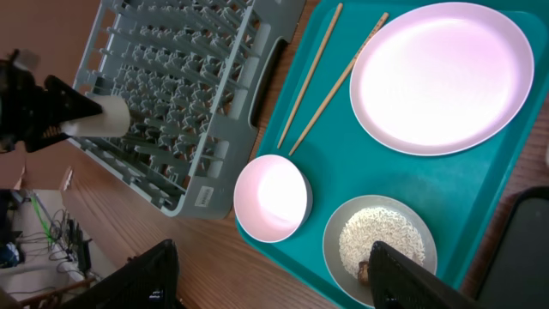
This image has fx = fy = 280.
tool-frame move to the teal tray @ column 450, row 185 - 8.0 in to the right, 3.7 in down, 7.9 in forward.
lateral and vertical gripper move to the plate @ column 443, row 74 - 8.1 in to the right, 0.8 in up.
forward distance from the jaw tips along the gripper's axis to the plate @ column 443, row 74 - 10.7 in.
